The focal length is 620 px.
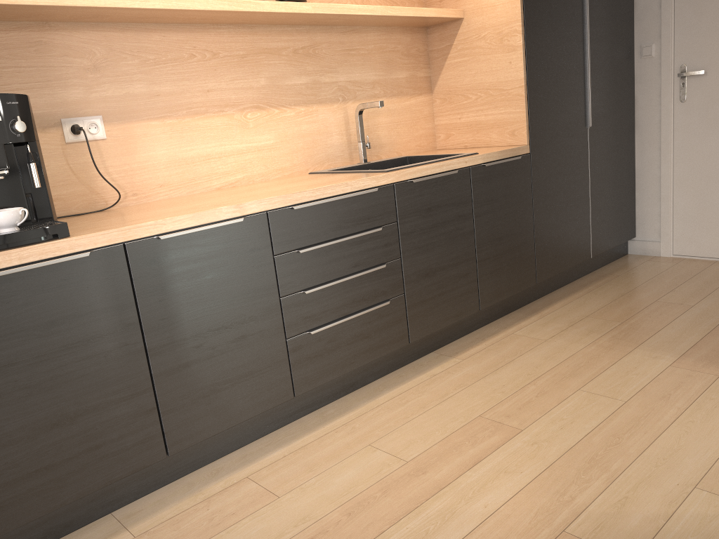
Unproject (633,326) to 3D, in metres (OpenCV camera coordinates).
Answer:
(1.27, 0.26, 2.88)

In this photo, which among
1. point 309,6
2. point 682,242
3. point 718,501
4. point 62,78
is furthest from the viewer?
point 682,242

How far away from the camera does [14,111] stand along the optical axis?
1.67 m

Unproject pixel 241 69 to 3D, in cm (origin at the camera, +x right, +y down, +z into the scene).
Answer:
(-50, -85, 266)

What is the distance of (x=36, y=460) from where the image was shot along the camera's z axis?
5.53 ft

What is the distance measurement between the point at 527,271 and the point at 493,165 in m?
0.63

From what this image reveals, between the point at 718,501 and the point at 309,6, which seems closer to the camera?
the point at 718,501

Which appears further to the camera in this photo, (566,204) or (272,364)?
(566,204)

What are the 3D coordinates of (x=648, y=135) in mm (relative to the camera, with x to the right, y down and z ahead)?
(1799, -837, 3877)

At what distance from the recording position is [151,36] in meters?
2.38

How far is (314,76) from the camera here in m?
2.92

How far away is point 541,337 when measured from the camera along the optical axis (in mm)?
2884

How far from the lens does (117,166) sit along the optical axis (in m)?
2.34

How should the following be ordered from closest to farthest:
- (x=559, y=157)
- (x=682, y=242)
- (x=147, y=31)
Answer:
(x=147, y=31), (x=559, y=157), (x=682, y=242)

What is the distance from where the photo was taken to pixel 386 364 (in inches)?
105

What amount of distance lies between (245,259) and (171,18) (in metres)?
0.99

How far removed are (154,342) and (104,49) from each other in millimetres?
1134

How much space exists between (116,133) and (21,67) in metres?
0.37

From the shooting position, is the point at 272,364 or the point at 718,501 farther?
the point at 272,364

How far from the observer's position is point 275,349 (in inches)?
86.3

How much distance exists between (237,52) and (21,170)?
120 centimetres

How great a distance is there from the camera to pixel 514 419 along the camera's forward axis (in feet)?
7.12

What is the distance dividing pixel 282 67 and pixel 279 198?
932mm
